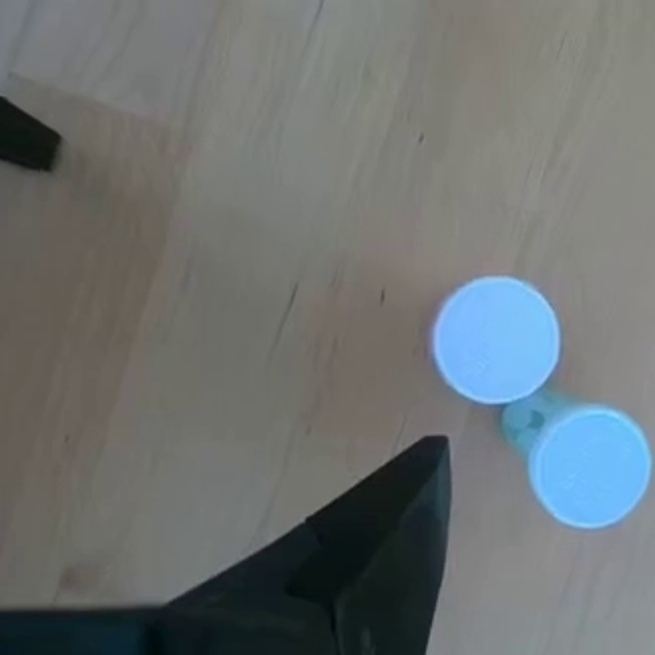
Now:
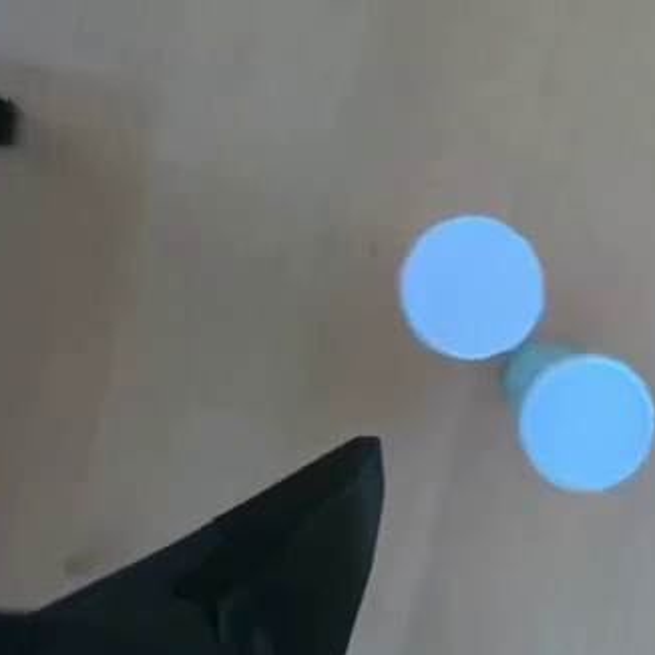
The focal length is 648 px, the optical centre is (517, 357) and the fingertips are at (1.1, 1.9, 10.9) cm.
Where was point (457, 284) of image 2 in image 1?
[484, 337]
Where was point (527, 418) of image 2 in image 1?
[538, 461]
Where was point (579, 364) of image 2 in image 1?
[588, 414]
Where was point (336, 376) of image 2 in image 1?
[339, 409]
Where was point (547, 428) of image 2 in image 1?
[556, 471]
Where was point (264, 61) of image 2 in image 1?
[299, 112]
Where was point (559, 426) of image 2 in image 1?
[568, 470]
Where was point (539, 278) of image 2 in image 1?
[556, 336]
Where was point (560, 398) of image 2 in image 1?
[571, 445]
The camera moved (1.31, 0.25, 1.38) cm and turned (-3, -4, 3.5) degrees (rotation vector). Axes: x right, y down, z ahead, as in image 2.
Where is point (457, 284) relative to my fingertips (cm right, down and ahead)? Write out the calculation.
Match in image 1: (484, 337)
Lens distortion: small
Without the rotation = (484, 337) rotated by (3, 4, -3.5) degrees = (527, 304)
Disparity in x = 527 - 457 = 70 px
Pixels from centre = 527 - 517 = 10 px
Depth = (focal length * move right - pixels from centre * move ahead) / disparity = (648 * 1.31 - 10 * 1.38) / 70 = (848.88 - 13.8) / 70 = 835.08 / 70 = 11.9 cm
Right of the camera = (x - centre x) * depth / focal length = (457 - 517) * 11.9 / 648 = -1.1 cm
Down from the camera = (y - centre y) * depth / focal length = (284 - 357) * 11.9 / 648 = -1.3 cm
From the fingertips = (right, down, depth) - fingertips = (-1.1, -1.3, 11.9) - (1.1, 1.9, 10.9) = (-2.2, -3.2, 1.0) cm
Between the fingers? no
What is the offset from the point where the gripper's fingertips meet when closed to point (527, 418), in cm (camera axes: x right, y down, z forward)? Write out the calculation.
Match in image 1: (538, 461)
Lens distortion: small
Without the rotation = (538, 461) rotated by (3, 4, -3.5) degrees = (588, 424)
Disparity in x = 588 - 527 = 61 px
Pixels from centre = 588 - 517 = 71 px
Depth = (focal length * move right - pixels from centre * move ahead) / disparity = (648 * 1.31 - 71 * 1.38) / 61 = (848.88 - 97.98) / 61 = 750.9 / 61 = 12.3 cm
Right of the camera = (x - centre x) * depth / focal length = (527 - 517) * 12.3 / 648 = 0.2 cm
Down from the camera = (y - centre y) * depth / focal length = (418 - 357) * 12.3 / 648 = 1.2 cm
From the fingertips = (right, down, depth) - fingertips = (0.2, 1.2, 12.3) - (1.1, 1.9, 10.9) = (-0.9, -0.7, 1.4) cm
Between the fingers? no
